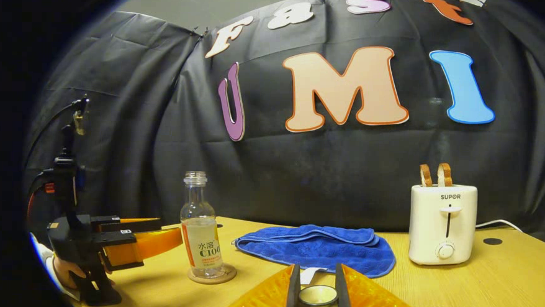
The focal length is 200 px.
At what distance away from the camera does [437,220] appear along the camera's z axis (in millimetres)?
255

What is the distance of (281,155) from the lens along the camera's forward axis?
707 mm

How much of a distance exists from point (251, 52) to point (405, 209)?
3.073 feet

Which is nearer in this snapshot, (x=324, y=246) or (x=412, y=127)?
(x=324, y=246)

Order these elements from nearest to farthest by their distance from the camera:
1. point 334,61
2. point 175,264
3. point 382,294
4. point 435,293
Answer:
point 382,294
point 435,293
point 175,264
point 334,61

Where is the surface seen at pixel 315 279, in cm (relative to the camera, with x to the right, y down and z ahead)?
(6.5, 25.5, 28.9)

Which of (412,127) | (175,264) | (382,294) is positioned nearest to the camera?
(382,294)

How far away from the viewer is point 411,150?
19.42 inches

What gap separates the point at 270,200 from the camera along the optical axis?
72.2 cm

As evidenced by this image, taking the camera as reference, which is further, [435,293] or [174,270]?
[174,270]

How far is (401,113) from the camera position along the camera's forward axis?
0.515 metres

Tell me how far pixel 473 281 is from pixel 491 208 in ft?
1.247

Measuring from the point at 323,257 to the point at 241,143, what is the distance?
546 millimetres

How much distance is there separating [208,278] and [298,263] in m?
0.186

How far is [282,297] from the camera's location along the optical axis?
0.273 feet

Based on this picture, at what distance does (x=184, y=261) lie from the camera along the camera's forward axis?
0.374 m

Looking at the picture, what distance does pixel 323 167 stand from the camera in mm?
637

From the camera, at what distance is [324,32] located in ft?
2.238

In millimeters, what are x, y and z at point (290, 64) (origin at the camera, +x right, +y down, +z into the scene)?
(49, -396, 721)

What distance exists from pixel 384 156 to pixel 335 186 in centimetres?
19.3

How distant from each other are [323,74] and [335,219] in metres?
0.576

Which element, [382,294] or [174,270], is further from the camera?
[174,270]

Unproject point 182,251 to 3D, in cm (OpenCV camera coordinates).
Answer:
(-26.2, 27.7, 44.5)
